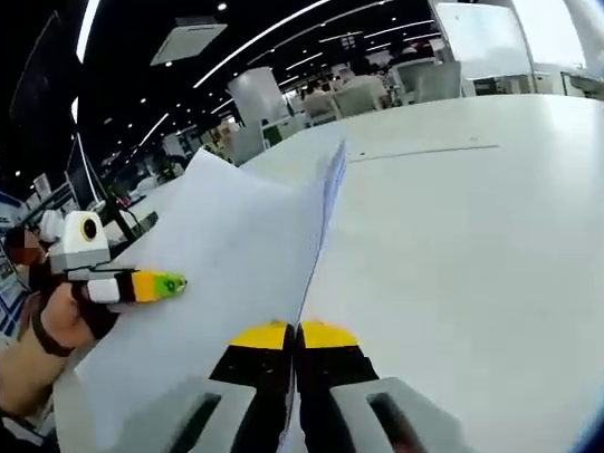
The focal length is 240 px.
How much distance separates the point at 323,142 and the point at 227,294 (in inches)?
21.18

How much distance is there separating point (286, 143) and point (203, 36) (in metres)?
3.007

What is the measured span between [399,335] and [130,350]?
0.233 m

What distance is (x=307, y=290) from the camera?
172 mm

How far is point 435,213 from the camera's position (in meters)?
0.185

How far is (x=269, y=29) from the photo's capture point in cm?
314.1

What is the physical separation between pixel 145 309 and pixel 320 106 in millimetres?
3510

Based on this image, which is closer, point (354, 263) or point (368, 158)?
point (354, 263)

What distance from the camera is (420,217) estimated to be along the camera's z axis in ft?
0.628

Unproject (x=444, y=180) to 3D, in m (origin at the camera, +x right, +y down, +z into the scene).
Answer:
(0.159, -0.050, 0.223)

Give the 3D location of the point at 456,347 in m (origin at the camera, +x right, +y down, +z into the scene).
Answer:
(0.078, 0.062, 0.088)

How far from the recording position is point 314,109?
10.547 ft

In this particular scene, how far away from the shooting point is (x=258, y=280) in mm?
193

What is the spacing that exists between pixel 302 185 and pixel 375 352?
0.302 m

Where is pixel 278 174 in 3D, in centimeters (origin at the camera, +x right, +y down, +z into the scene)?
(-5.0, -11.1, 49.3)

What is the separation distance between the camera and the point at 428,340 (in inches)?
3.94

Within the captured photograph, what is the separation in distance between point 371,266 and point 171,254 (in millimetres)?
175

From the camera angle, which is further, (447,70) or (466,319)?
(447,70)

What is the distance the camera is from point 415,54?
1.546 metres

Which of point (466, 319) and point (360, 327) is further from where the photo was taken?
point (360, 327)

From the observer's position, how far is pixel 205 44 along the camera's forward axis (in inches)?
99.93

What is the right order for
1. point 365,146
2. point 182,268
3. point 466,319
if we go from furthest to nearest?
point 365,146 > point 182,268 > point 466,319

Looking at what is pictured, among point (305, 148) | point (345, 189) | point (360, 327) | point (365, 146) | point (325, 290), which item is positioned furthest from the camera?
point (305, 148)
